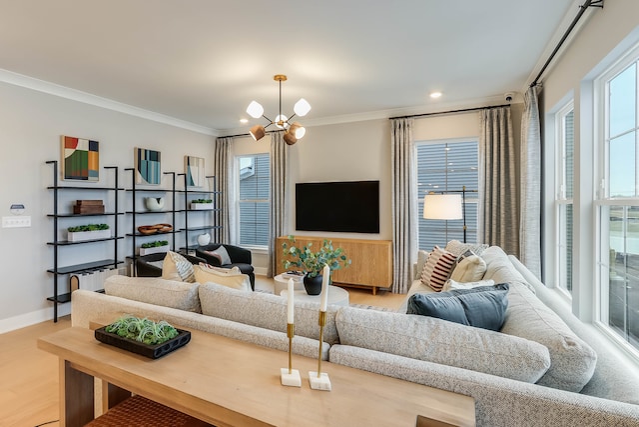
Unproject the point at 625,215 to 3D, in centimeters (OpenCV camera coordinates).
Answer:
(183, 1, 199)

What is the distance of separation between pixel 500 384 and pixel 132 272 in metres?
4.81

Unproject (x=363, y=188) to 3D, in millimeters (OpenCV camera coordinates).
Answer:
(681, -383, 5098)

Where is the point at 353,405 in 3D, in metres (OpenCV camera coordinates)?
(0.11, 0.60, 1.03)

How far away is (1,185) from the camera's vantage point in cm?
341

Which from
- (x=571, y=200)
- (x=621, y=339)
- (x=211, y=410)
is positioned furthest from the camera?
(x=571, y=200)

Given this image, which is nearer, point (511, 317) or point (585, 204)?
point (511, 317)

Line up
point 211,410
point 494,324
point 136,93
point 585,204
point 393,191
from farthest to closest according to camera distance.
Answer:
point 393,191 > point 136,93 > point 585,204 > point 494,324 > point 211,410

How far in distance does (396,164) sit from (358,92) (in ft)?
4.03

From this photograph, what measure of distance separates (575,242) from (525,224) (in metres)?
1.20

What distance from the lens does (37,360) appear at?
2.82 meters

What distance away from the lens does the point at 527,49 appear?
9.73 ft

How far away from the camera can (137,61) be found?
124 inches

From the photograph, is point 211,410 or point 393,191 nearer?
point 211,410

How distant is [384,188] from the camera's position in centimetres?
502

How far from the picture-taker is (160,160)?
16.7 ft

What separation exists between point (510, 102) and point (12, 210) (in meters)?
5.88

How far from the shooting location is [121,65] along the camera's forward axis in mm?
3240

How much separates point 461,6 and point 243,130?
4447 mm

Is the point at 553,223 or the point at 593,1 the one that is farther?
the point at 553,223

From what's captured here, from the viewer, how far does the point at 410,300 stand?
1431 millimetres

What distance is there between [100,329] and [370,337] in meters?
1.22

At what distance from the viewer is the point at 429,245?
4.87 m
